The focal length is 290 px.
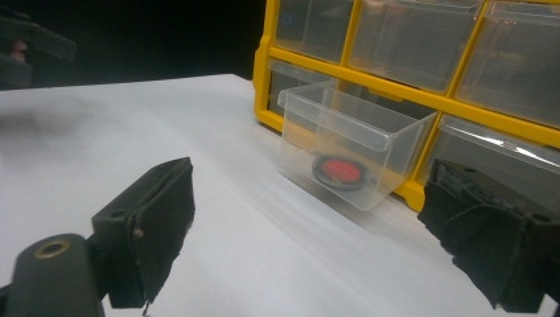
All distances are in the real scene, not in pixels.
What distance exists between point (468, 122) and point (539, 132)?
0.049 m

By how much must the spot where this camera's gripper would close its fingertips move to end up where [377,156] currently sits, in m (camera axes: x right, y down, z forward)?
(0.071, -0.008, 0.122)

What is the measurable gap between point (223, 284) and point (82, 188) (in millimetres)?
178

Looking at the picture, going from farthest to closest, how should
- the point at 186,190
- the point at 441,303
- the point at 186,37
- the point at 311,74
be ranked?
the point at 186,37 > the point at 311,74 > the point at 441,303 > the point at 186,190

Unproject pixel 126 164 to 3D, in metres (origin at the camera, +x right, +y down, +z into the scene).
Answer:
(-0.171, 0.007, 0.319)

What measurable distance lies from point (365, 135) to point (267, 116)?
0.235 meters

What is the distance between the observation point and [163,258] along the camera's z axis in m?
0.074

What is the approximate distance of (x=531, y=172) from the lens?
0.777ft

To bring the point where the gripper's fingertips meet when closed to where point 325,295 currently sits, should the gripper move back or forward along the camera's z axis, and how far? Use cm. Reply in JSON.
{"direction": "forward", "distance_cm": 9.3}

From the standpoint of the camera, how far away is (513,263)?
0.062 m

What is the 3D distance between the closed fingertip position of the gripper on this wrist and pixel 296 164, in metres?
0.192

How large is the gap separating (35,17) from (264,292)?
0.546m

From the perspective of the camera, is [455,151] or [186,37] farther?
[186,37]

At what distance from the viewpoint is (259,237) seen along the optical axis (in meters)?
0.249

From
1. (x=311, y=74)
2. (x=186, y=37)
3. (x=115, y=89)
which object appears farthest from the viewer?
(x=186, y=37)

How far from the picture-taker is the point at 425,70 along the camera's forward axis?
0.279 meters

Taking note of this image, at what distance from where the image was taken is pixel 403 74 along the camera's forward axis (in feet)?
0.969

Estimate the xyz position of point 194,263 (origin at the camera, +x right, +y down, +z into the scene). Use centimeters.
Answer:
(-6.4, 8.0, 21.6)

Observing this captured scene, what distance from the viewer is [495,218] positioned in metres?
0.065

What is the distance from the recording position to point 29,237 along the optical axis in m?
0.219

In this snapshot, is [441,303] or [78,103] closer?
[441,303]

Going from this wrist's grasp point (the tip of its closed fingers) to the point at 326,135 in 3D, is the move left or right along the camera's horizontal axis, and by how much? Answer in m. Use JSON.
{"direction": "right", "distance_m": 0.034}

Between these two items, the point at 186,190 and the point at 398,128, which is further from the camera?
the point at 398,128

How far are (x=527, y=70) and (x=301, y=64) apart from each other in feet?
0.755

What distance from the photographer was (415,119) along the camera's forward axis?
271 millimetres

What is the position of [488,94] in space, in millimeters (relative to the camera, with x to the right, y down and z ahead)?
(181, -55, 247)

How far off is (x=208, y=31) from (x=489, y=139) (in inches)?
23.12
